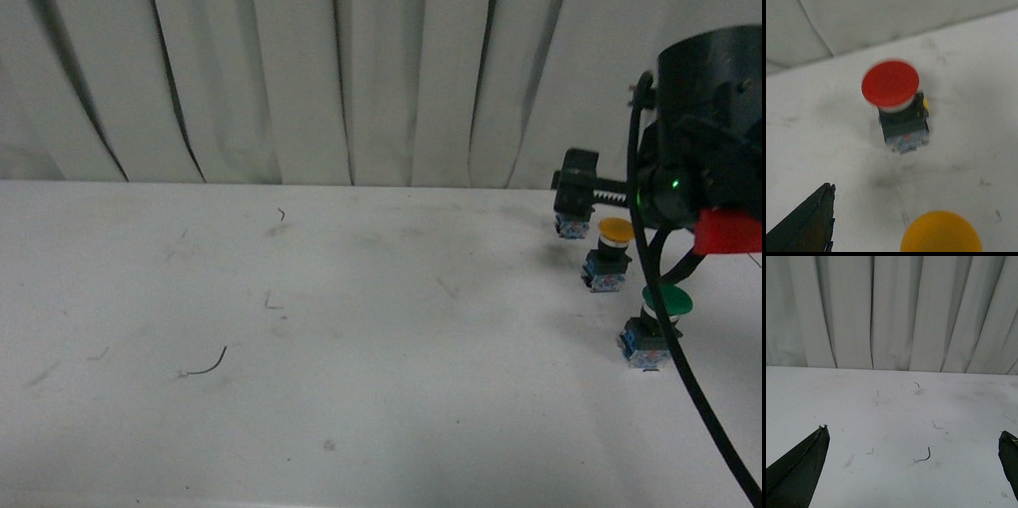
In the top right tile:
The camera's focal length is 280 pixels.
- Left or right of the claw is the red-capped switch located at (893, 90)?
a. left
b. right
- a.
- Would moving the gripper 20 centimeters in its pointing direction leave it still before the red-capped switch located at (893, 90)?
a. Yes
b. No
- b.
